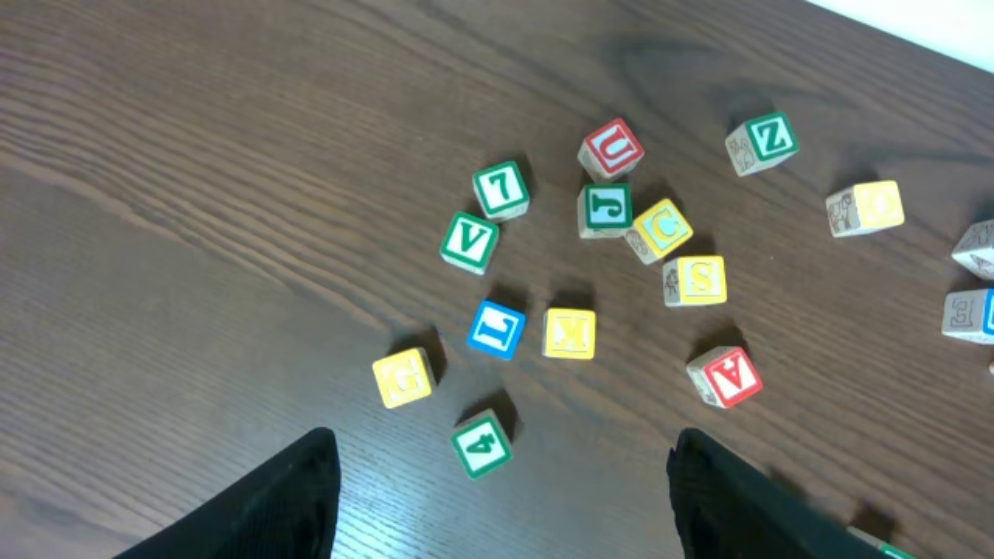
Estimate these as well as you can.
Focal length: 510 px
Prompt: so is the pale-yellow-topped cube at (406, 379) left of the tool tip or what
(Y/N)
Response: Y

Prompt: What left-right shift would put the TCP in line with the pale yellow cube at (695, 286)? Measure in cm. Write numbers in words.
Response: Right twelve centimetres

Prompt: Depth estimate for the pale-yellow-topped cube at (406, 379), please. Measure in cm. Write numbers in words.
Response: Thirty-one centimetres

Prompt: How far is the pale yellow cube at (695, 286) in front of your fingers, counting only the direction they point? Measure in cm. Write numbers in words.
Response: Twenty-two centimetres

